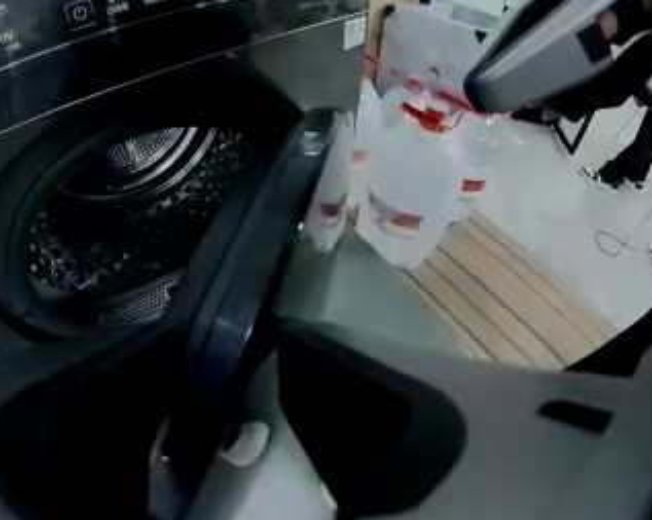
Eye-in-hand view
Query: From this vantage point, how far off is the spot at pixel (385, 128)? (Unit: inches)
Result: The camera is 33.4 inches from the spot at pixel (385, 128).
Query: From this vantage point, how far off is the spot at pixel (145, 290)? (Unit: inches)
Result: The camera is 18.2 inches from the spot at pixel (145, 290).
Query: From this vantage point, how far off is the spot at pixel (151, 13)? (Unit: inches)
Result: The camera is 5.6 inches from the spot at pixel (151, 13).
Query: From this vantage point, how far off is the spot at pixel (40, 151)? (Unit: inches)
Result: The camera is 6.2 inches from the spot at pixel (40, 151).
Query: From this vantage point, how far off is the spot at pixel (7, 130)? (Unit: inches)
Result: The camera is 5.0 inches from the spot at pixel (7, 130).
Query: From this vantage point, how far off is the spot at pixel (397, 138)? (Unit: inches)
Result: The camera is 31.8 inches from the spot at pixel (397, 138).
